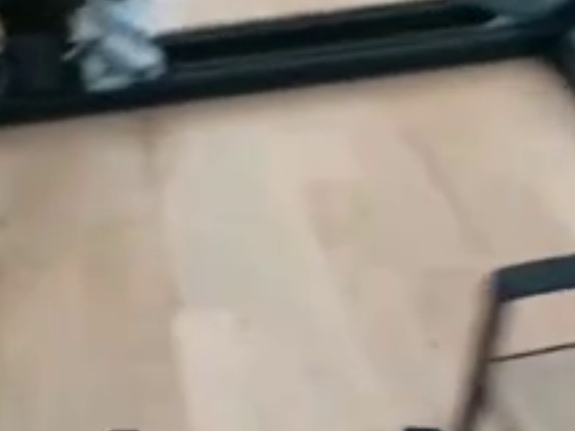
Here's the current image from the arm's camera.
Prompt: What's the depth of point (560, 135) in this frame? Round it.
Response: Around 24 in.

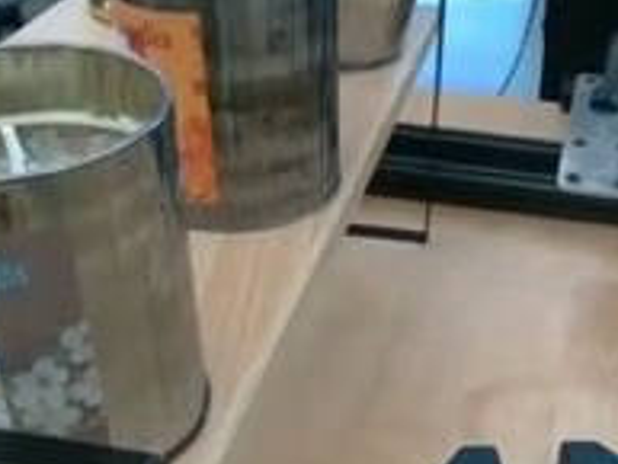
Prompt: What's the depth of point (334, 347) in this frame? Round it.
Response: Around 22 in.

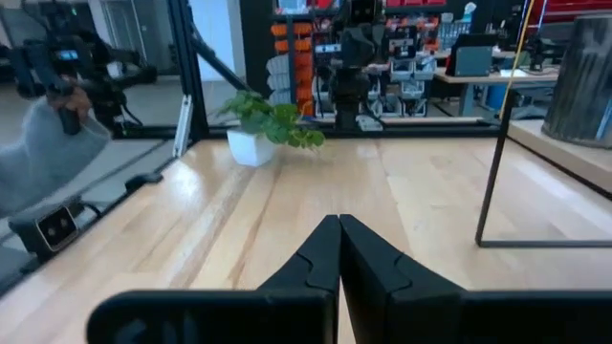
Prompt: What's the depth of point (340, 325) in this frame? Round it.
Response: Around 11 in.

